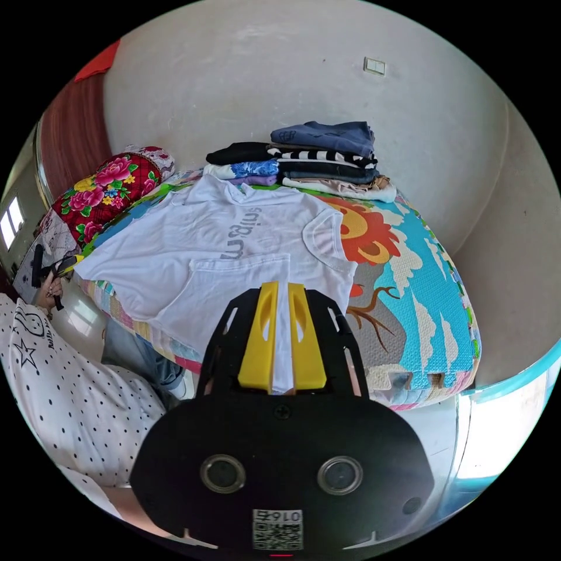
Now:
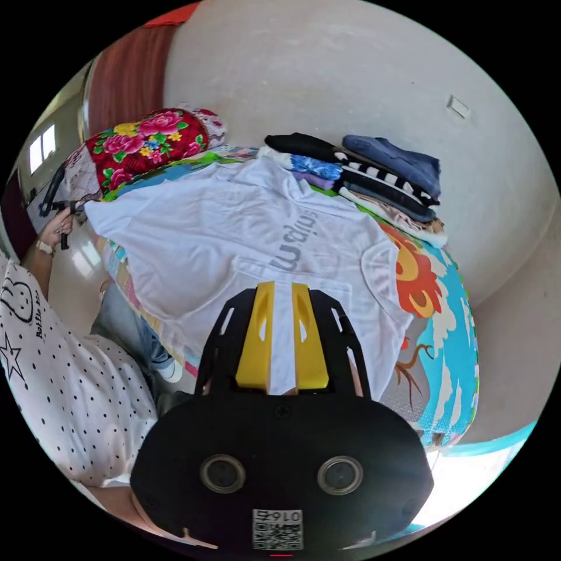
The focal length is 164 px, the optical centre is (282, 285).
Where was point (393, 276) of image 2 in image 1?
[338, 236]
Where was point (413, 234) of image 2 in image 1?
[361, 197]
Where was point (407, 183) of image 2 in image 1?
[337, 154]
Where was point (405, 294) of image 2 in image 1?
[353, 249]
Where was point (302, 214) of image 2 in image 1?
[247, 212]
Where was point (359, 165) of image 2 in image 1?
[290, 153]
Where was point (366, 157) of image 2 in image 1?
[295, 144]
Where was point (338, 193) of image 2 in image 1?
[281, 184]
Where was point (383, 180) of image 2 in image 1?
[315, 158]
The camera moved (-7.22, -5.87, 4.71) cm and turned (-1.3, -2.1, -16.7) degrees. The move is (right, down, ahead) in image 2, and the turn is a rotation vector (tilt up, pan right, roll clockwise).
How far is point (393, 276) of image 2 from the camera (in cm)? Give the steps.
In image 1: (338, 236)
Lens distortion: too large to triangulate
Estimated depth ~ 32.3 cm
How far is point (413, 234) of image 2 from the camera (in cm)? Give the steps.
In image 1: (361, 197)
Lens distortion: too large to triangulate
Estimated depth ~ 48.5 cm
